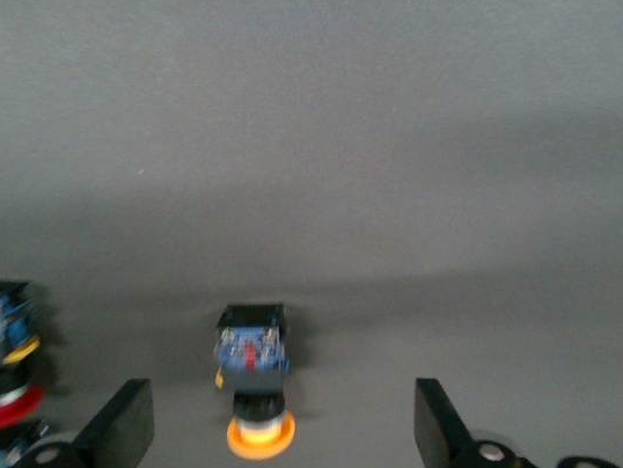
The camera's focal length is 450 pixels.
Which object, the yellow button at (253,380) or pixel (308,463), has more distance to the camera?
pixel (308,463)
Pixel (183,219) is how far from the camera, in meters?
~0.240 meters
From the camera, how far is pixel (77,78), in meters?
~0.218 meters
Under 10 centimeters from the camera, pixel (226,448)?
no
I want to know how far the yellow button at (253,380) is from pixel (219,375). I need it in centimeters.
~2.2 centimeters
